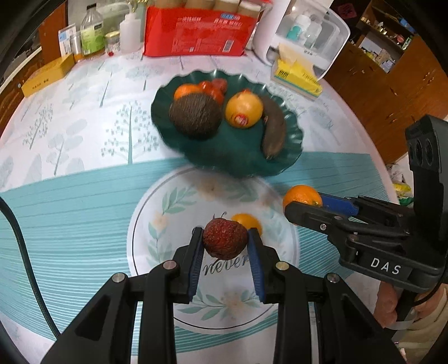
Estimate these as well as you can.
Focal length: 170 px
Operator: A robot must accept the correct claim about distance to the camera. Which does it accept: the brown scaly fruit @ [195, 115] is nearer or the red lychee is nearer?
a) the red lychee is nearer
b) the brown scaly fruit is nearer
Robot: a
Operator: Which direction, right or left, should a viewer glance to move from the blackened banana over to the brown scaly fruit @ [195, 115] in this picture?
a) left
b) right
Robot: a
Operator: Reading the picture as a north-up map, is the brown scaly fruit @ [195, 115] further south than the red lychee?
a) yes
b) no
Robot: b
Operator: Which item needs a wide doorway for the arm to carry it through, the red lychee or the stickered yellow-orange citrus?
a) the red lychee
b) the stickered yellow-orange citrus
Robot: b
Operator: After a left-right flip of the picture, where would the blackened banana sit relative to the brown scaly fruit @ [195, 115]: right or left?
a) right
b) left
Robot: b
